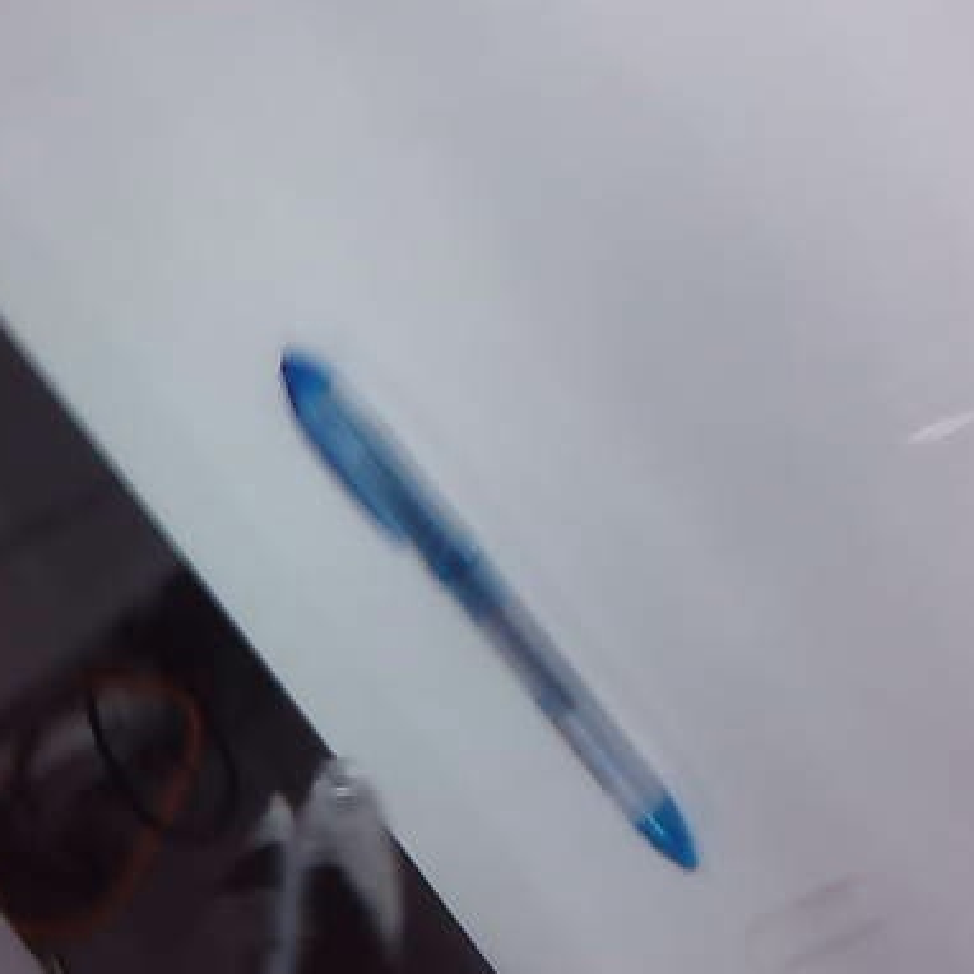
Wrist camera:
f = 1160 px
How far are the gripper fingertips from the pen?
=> 7.4 inches
